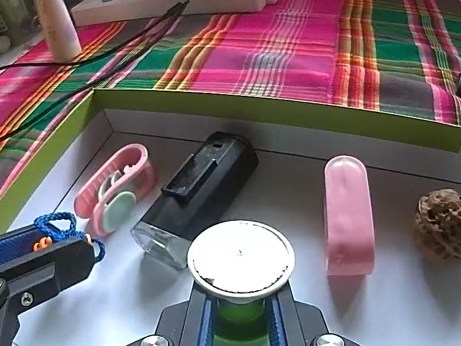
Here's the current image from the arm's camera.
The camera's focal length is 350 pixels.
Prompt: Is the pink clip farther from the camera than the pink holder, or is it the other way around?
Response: the pink clip

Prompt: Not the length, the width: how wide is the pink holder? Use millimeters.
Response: about 19 mm

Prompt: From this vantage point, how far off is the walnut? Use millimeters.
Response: about 115 mm

